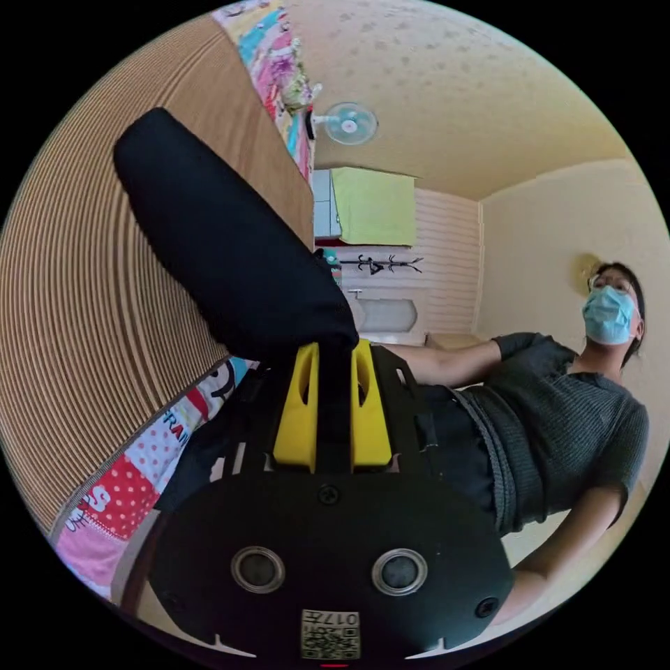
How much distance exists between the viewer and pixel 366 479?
0.165 feet

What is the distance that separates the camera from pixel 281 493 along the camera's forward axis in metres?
0.046

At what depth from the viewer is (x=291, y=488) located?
0.048 m

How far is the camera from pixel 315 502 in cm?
4.5

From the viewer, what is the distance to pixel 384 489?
0.047 metres

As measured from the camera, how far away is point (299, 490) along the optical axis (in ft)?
0.154

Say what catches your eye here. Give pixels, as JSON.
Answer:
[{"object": "green cloth", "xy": [373, 206]}, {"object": "wall fan", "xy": [345, 124]}, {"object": "black pants", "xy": [223, 237]}, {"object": "mat", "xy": [77, 314]}]
